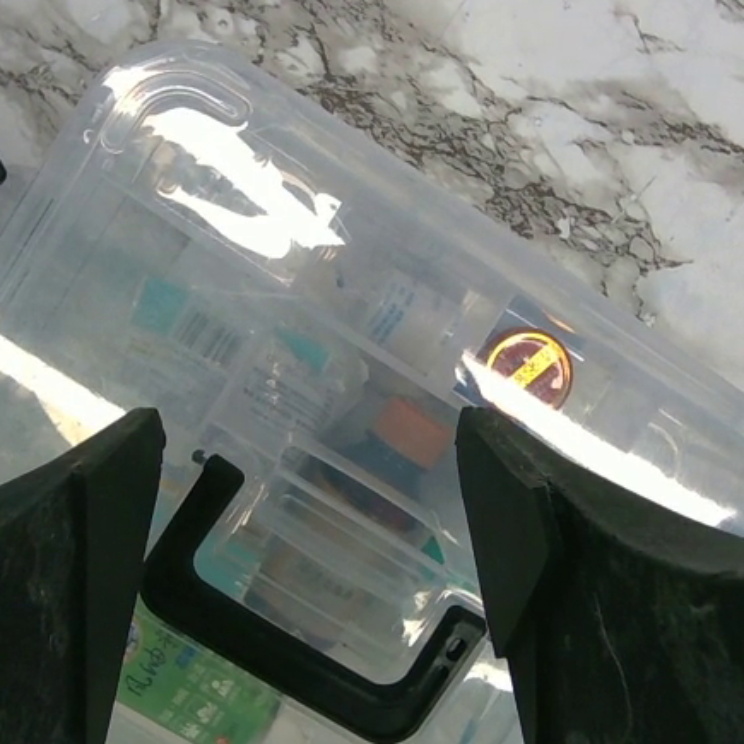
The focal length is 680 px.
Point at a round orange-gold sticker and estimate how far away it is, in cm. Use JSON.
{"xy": [525, 354], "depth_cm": 16.4}
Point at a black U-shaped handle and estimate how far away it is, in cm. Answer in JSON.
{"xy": [383, 714], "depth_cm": 16.2}
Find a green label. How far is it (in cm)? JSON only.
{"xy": [190, 691], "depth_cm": 16.7}
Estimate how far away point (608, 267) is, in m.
0.29
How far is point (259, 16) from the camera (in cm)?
27.7
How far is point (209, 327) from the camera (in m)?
0.16
